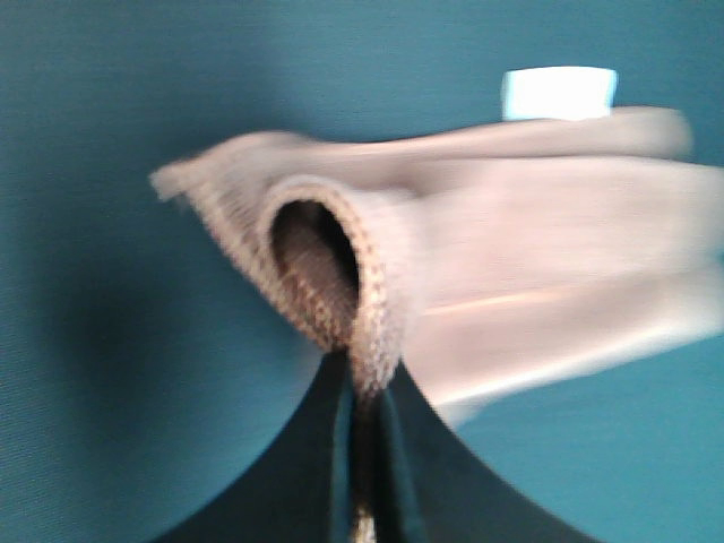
Question: How far from the camera would you say pixel (125, 430) is, in m? No need to be exact.
Answer: Roughly 0.23 m.

Question: how far away is pixel (508, 311) from the camera in this shot
Report lengths in m. No need to be exact.
Answer: It's about 0.28 m away.

Question: Find the distance between pixel (91, 101) and pixel (303, 82). Report lengths in m. No need to be exact.
Answer: Best guess: 0.09 m.

Question: Is pixel (294, 511) or is pixel (303, 82) the farther one from the camera?
Answer: Pixel (303, 82) is more distant.

Question: Let me know the depth of pixel (110, 292). Report lengths in m. No need to be exact.
Answer: Its depth is about 0.23 m.

Question: What is the depth separation between pixel (363, 419) and pixel (91, 101), the farther of the two, in m? No need to be exact.
Answer: My estimate is 0.12 m.

